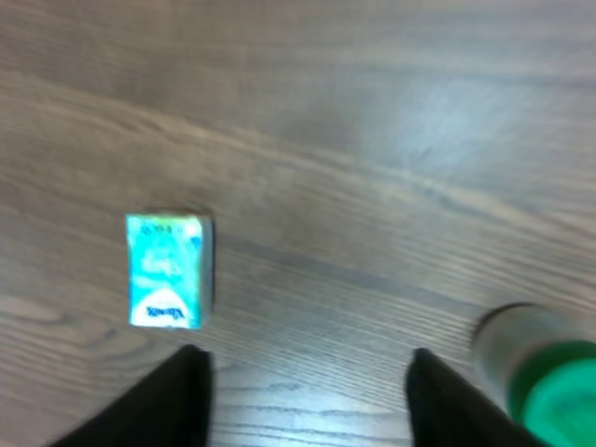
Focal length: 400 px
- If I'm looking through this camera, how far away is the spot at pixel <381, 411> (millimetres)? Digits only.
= 285
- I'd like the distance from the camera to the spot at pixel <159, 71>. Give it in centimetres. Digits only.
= 27.5
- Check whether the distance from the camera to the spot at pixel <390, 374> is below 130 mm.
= no
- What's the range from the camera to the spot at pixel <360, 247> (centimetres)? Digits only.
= 27.3
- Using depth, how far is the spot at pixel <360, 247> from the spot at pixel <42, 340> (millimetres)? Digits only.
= 251
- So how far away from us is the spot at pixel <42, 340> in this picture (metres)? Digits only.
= 0.309
